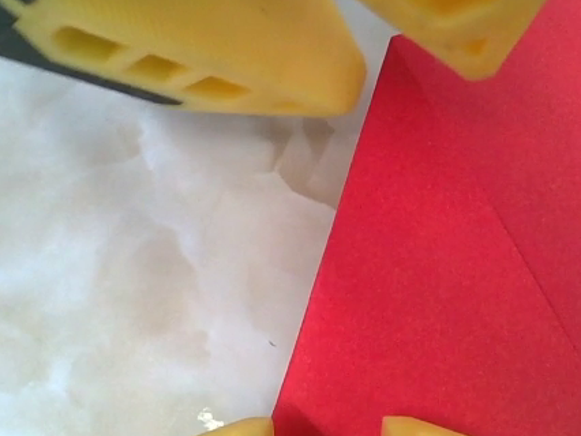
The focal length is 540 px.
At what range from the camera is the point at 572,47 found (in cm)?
12.4

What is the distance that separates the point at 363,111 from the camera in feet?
0.46

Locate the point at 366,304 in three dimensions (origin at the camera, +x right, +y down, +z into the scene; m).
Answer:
(0.015, 0.017, 0.106)

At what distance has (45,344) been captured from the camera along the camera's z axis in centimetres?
10.8

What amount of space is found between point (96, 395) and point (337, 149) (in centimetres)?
7.7

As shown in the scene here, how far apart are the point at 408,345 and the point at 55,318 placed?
2.81 inches

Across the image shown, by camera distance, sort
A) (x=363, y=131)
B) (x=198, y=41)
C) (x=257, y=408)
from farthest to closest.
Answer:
(x=363, y=131) → (x=257, y=408) → (x=198, y=41)

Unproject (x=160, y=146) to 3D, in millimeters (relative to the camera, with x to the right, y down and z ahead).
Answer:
(-32, -17, 135)

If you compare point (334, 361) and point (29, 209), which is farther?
point (29, 209)

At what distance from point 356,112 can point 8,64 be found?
9.5cm

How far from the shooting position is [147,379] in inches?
4.09

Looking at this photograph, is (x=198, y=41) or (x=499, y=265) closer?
(x=198, y=41)

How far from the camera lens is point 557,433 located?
0.09 meters

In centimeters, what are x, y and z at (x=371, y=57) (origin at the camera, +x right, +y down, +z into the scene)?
(2.3, -4.4, 15.0)

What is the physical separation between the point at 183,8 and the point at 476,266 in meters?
0.07

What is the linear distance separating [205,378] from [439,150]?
69 mm

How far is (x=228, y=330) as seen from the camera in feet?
0.36

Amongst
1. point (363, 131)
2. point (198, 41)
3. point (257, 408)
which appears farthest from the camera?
point (363, 131)

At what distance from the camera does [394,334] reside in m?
0.10

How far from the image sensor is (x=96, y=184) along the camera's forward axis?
12.9cm

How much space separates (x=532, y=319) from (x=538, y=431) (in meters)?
0.02

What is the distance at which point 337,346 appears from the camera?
0.10 meters
